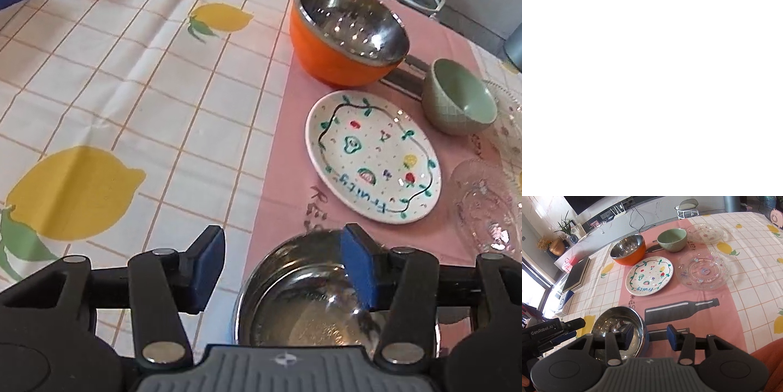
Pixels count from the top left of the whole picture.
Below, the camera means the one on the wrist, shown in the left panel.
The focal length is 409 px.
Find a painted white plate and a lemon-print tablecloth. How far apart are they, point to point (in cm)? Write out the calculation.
Painted white plate: pixel (372, 156), depth ≈ 36.9 cm
Lemon-print tablecloth: pixel (92, 110), depth ≈ 29.6 cm
Offset in the image plane ≈ 23.7 cm
Depth offset = 36.9 - 29.6 = 7.3 cm
Total distance = √(offset in the image plane² + depth offset²) = √(23.7² + 7.3²) = 24.8 cm
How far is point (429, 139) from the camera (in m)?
0.427
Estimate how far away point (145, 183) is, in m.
0.280
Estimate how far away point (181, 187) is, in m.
0.290
